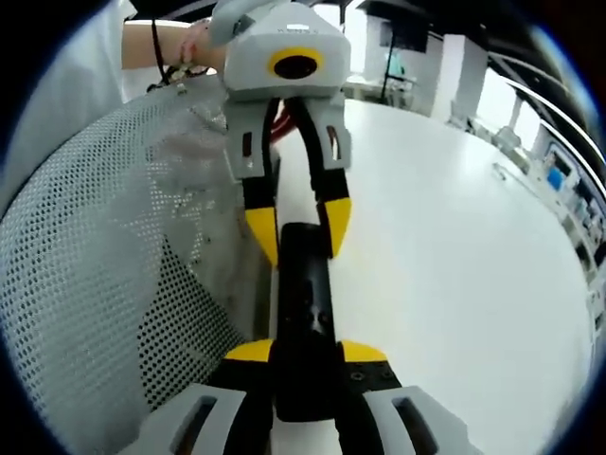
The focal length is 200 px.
Depth-wise, the surface at (287, 217) or the remote control at pixel (304, 303): which comes first?
a) the surface at (287, 217)
b) the remote control at pixel (304, 303)
b)
Could you estimate how far the surface at (418, 310) is from the camera?
a) 126 centimetres
b) 14 centimetres
c) 60 centimetres
d) 29 centimetres
b)
Tell me how far into the scene the surface at (440, 293) sits, measured from the camera.
a) 8 centimetres
b) 15 centimetres
b)
Quick check: how far is the remote control at pixel (304, 303) from the surface at (329, 108)?
a) 14 centimetres
b) 27 centimetres
c) 7 centimetres
d) 53 centimetres
a)
What's the range from the camera to the surface at (329, 108)?
a) 7 centimetres
b) 4 centimetres
c) 22 centimetres
d) 12 centimetres
d)
How far is it from the surface at (263, 90) over to the surface at (440, 293)?
a) 21 centimetres
b) 11 centimetres
a)
From this vantage point, how far off is the surface at (394, 198)?
a) 36 centimetres
b) 22 centimetres
c) 9 centimetres
d) 14 centimetres
b)
What depth would a depth sensor at the camera report for the surface at (423, 305)?
a) 20 centimetres
b) 10 centimetres
c) 14 centimetres
c)
